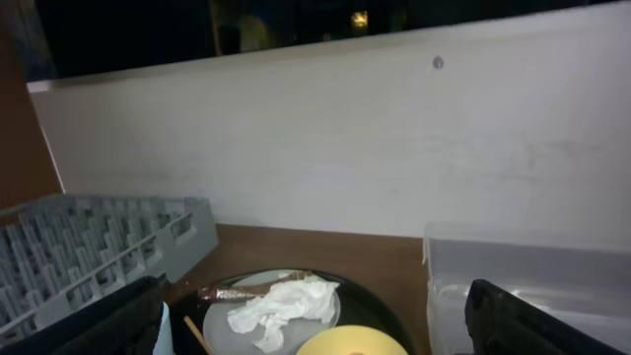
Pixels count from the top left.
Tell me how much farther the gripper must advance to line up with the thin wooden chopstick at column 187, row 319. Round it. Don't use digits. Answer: Twenty-six centimetres
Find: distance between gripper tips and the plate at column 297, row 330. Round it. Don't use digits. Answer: Thirty-seven centimetres
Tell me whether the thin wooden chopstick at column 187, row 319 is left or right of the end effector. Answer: Left
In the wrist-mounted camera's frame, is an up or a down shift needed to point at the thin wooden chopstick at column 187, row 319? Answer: Down
